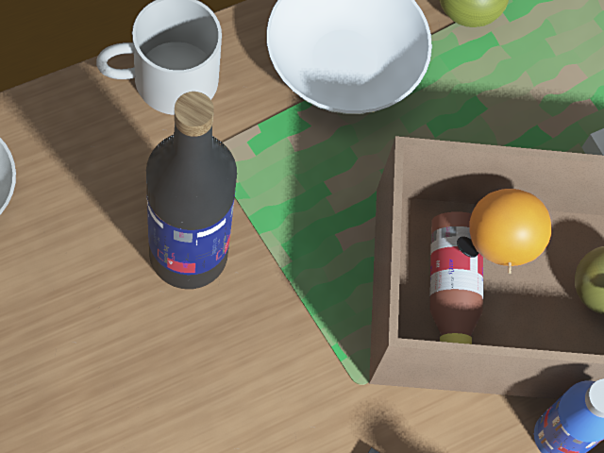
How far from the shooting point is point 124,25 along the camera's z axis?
2.21 m

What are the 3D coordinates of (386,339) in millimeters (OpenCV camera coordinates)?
(73, 98, 1160)

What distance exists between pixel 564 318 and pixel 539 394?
0.09m

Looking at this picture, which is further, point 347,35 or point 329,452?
point 347,35

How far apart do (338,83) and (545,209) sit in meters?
0.27

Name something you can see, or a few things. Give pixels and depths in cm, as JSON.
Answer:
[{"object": "bowl", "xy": [349, 51], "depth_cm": 138.2}, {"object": "bottle", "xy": [454, 279], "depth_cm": 124.5}]

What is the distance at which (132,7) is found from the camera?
2.22m

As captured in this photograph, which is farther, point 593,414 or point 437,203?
point 437,203

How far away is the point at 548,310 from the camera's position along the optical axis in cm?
129.4

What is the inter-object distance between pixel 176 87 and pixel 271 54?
10.5 centimetres

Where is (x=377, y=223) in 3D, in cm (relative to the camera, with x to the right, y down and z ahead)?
(7.3, -0.3, 130.3)

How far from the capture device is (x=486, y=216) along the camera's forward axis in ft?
3.99

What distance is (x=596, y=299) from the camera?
125.3 cm

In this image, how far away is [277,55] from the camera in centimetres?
134.6

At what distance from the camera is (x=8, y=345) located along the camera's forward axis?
123.8 centimetres

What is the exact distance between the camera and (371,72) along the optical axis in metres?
1.38

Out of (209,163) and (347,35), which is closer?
(209,163)

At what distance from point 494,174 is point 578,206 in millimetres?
112
